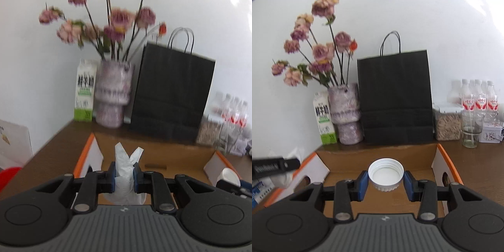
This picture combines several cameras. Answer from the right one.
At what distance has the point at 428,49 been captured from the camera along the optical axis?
503mm

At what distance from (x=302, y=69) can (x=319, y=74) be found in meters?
0.077

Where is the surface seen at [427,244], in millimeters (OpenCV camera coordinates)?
(17, 40, 35)

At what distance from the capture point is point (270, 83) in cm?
73.9

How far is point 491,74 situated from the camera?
454 mm

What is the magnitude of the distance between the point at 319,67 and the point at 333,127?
27.3 centimetres

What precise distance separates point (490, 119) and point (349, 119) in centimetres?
57.8

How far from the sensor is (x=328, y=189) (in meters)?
0.088

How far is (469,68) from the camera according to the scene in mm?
480

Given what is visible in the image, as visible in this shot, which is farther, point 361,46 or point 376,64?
point 361,46

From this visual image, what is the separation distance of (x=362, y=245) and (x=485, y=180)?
346 mm

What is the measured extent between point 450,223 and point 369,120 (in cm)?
49.8

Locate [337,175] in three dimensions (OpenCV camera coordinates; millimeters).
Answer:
(-113, 134, 368)

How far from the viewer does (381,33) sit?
524mm

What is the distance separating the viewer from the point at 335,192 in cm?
7.6

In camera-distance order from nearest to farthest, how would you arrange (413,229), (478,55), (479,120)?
(413,229)
(479,120)
(478,55)

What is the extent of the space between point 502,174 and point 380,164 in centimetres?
33.6

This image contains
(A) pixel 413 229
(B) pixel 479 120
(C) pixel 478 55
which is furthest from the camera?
(C) pixel 478 55

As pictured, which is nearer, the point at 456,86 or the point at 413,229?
the point at 413,229

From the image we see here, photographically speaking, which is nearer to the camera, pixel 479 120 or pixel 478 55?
pixel 479 120

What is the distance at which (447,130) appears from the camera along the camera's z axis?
0.476 m

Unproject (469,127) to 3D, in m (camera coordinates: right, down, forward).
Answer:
(0.311, -0.002, 0.420)

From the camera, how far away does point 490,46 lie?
1.369 ft
